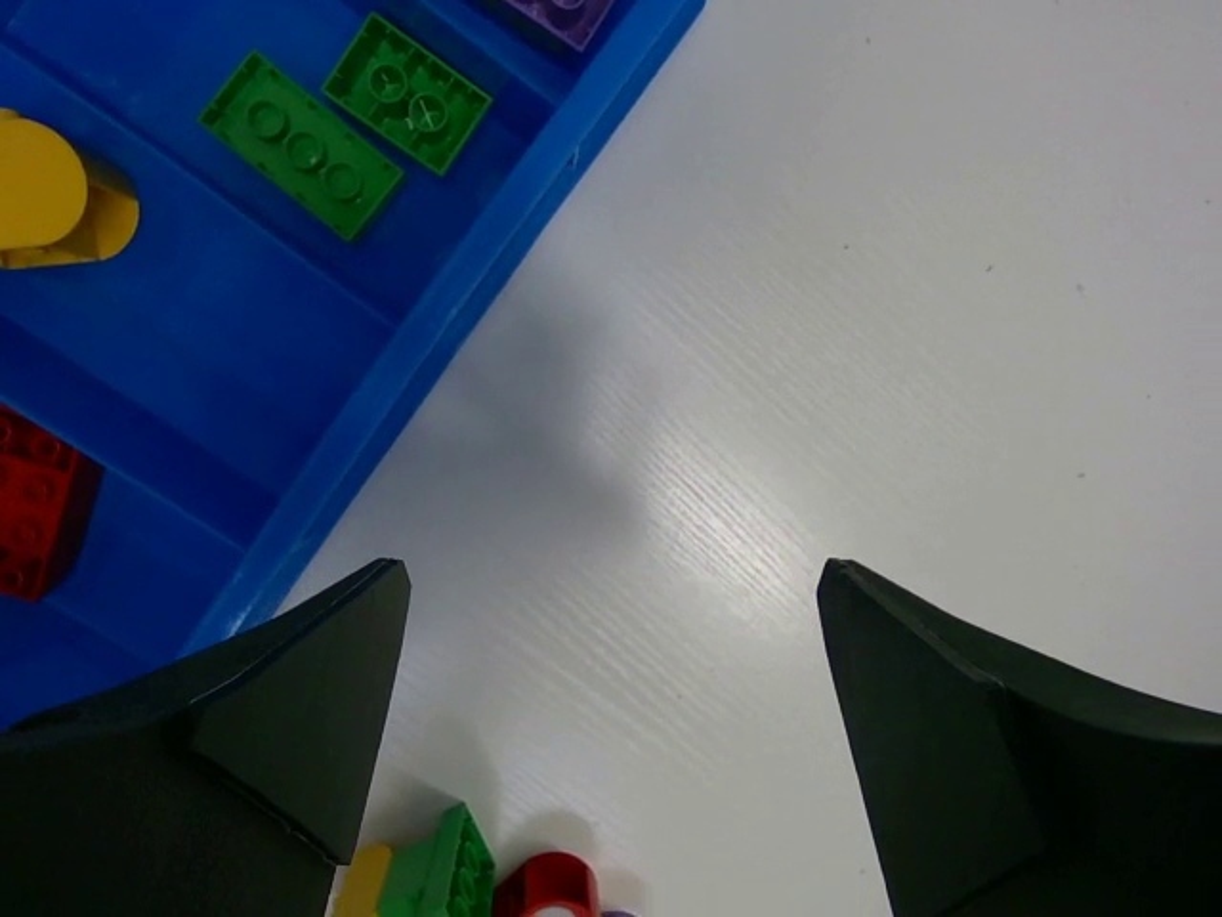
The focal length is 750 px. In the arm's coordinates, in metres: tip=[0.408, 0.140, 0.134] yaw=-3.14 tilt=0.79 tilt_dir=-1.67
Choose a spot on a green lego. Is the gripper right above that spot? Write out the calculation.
Green lego: at (264, 115)
Where the gripper would land: (575, 495)
Gap right in the picture ≈ -0.108 m
Gap up in the picture ≈ 0.135 m
Picture right, in the arm's axes = (cos(yaw), sin(yaw)) = (cos(-3.14), sin(-3.14)) = (-1.000, -0.002)
Picture up, in the arm's axes = (-sin(yaw), cos(yaw)) = (0.002, -1.000)
Move = gap right × picture right + gap up × picture up = -0.108 × (-1.000, -0.002) + 0.135 × (0.002, -1.000) = (0.108, -0.135) m
New position = tip + move = (0.408, 0.140) + (0.108, -0.135) = (0.516, 0.005) m
Length of the move = √(0.108² + (-0.135)²) = 0.173 m
Lined up (within 0.02 m)? 0.173 ≥ 0.02, so no
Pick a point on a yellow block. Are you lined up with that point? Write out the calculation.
Yellow block: at (371, 864)
Where the gripper would land: (575, 495)
Gap right in the picture ≈ -0.081 m
Gap up in the picture ≈ -0.142 m
Picture right, in the arm's axes = (cos(yaw), sin(yaw)) = (cos(-3.14), sin(-3.14)) = (-1.000, -0.002)
Picture up, in the arm's axes = (-sin(yaw), cos(yaw)) = (0.002, -1.000)
Move = gap right × picture right + gap up × picture up = -0.081 × (-1.000, -0.002) + (-0.142) × (0.002, -1.000) = (0.081, 0.142) m
New position = tip + move = (0.408, 0.140) + (0.081, 0.142) = (0.489, 0.282) m
Length of the move = √(0.081² + 0.142²) = 0.163 m
Lined up (within 0.02 m)? 0.163 ≥ 0.02, so no
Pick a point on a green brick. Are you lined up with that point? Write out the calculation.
Green brick: at (440, 877)
Where the gripper would land: (575, 495)
Gap right in the picture ≈ -0.051 m
Gap up in the picture ≈ -0.132 m
Picture right, in the arm's axes = (cos(yaw), sin(yaw)) = (cos(-3.14), sin(-3.14)) = (-1.000, -0.002)
Picture up, in the arm's axes = (-sin(yaw), cos(yaw)) = (0.002, -1.000)
Move = gap right × picture right + gap up × picture up = -0.051 × (-1.000, -0.002) + (-0.132) × (0.002, -1.000) = (0.051, 0.132) m
New position = tip + move = (0.408, 0.140) + (0.051, 0.132) = (0.459, 0.272) m
Length of the move = √(0.051² + 0.132²) = 0.142 m
Lined up (within 0.02 m)? 0.142 ≥ 0.02, so no
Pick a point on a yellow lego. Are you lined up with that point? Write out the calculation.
Yellow lego: at (69, 211)
Where the gripper would land: (575, 495)
Gap right in the picture ≈ -0.161 m
Gap up in the picture ≈ 0.096 m
Picture right, in the arm's axes = (cos(yaw), sin(yaw)) = (cos(-3.14), sin(-3.14)) = (-1.000, -0.002)
Picture up, in the arm's axes = (-sin(yaw), cos(yaw)) = (0.002, -1.000)
Move = gap right × picture right + gap up × picture up = -0.161 × (-1.000, -0.002) + 0.096 × (0.002, -1.000) = (0.161, -0.096) m
New position = tip + move = (0.408, 0.140) + (0.161, -0.096) = (0.569, 0.044) m
Length of the move = √(0.161² + (-0.096)²) = 0.187 m
Lined up (within 0.02 m)? 0.187 ≥ 0.02, so no
